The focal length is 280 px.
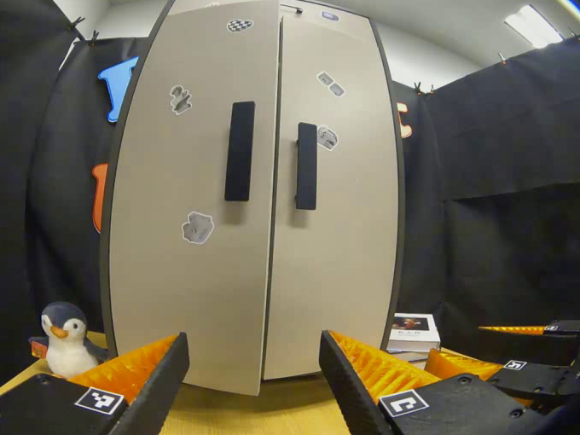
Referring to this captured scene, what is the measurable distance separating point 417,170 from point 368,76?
830mm

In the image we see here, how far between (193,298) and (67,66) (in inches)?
48.23

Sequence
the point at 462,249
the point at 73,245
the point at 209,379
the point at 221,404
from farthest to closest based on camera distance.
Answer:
the point at 462,249, the point at 73,245, the point at 221,404, the point at 209,379

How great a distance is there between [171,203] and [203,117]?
139mm

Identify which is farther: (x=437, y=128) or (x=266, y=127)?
(x=437, y=128)

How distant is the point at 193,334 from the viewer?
0.304 meters

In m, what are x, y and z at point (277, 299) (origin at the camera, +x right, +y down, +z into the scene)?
(-0.014, 0.116, 0.324)

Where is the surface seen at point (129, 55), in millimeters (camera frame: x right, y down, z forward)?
(-688, -820, 847)

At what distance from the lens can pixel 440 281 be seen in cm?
114.6

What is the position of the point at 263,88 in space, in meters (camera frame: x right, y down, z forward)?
(-0.032, -0.201, 0.336)

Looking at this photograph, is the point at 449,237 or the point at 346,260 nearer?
the point at 346,260

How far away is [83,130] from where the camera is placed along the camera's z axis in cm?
74.4

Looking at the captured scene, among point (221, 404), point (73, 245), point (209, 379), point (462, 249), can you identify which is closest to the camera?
point (209, 379)

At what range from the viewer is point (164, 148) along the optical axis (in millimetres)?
329

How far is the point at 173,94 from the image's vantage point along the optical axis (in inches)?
13.25

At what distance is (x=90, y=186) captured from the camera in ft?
2.472

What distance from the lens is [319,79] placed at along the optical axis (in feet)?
1.242

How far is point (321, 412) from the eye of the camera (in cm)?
39.6

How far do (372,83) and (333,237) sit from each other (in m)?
0.333

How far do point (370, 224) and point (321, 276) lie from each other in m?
0.118

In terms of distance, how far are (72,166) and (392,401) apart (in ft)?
3.469

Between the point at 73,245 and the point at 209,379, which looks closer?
the point at 209,379

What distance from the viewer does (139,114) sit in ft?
1.099
